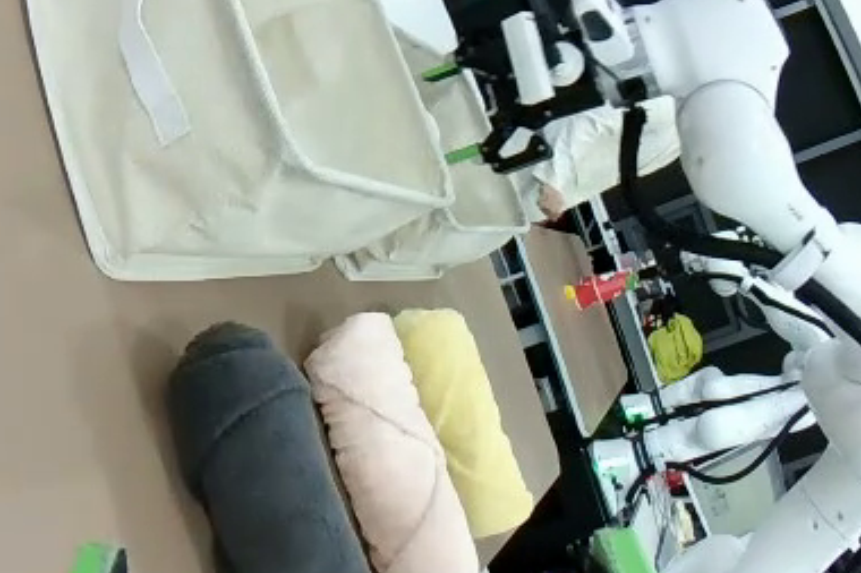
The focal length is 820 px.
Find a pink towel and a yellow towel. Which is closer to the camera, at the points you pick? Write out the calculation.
Pink towel: pixel (381, 435), depth ≈ 58.2 cm
Yellow towel: pixel (456, 397), depth ≈ 73.2 cm
Compare the depths: 58.2 < 73.2
Closer: pink towel
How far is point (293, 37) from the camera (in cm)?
67.7
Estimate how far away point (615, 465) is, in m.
2.138
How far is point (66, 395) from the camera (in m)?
0.392
